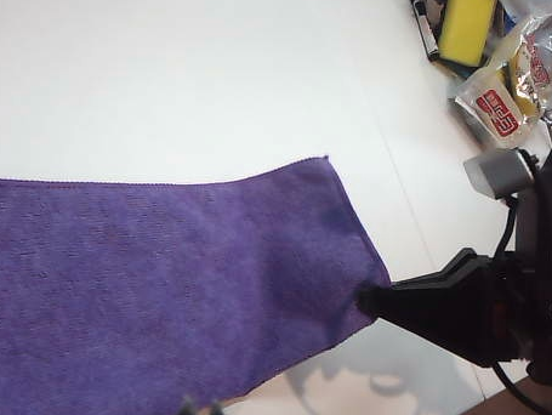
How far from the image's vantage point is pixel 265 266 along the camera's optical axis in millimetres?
413

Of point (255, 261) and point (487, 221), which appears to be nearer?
point (255, 261)

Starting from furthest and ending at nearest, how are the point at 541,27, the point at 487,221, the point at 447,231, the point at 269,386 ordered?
the point at 541,27 > the point at 487,221 > the point at 447,231 > the point at 269,386

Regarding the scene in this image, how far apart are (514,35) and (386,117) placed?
0.960 feet

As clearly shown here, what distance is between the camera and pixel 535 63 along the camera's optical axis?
839 mm

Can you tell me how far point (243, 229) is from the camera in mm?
420

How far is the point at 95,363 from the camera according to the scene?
293mm

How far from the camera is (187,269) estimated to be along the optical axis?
361mm

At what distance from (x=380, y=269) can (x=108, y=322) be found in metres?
0.186

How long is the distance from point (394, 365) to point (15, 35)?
39.8 centimetres

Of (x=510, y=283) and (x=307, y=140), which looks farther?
(x=307, y=140)

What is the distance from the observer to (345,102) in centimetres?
61.6

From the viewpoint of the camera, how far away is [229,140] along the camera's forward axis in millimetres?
459

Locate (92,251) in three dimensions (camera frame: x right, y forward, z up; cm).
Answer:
(-10.7, 31.8, -2.6)

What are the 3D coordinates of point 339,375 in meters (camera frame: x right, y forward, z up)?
(0.050, 0.438, -0.133)

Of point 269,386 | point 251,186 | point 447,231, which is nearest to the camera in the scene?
point 269,386

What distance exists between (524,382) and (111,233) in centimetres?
53.1

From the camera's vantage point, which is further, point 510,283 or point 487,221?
point 487,221

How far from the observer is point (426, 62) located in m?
0.826

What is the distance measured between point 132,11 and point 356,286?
27.9cm

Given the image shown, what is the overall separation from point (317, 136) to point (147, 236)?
0.254 m

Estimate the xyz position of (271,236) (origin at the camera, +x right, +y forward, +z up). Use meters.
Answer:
(-0.004, 0.426, -0.022)

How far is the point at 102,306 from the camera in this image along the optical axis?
1.016 ft
